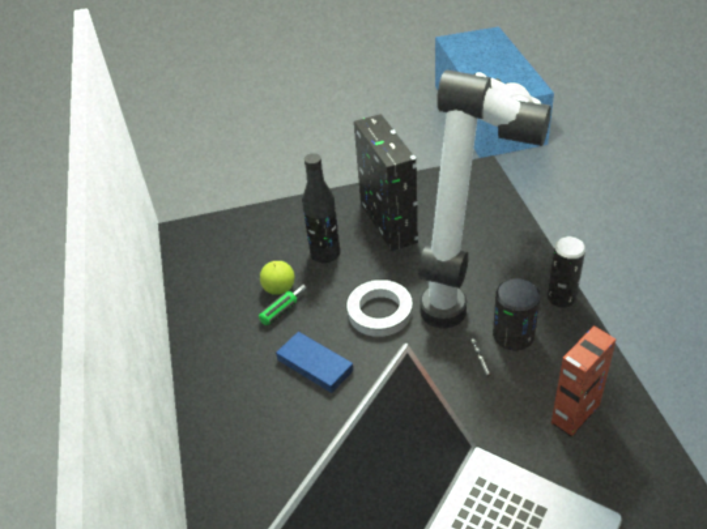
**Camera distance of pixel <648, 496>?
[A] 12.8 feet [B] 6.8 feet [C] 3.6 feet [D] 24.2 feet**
C

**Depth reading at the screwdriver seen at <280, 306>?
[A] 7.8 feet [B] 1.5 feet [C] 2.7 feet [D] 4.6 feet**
D

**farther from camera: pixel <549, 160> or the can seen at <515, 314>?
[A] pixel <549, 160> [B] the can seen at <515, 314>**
A

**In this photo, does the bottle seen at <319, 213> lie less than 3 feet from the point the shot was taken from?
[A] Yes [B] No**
B

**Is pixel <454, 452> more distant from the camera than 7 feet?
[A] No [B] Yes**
A

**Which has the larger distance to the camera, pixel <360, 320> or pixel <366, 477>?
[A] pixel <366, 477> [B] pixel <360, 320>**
B

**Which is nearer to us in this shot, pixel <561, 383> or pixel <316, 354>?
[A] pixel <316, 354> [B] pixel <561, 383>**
B

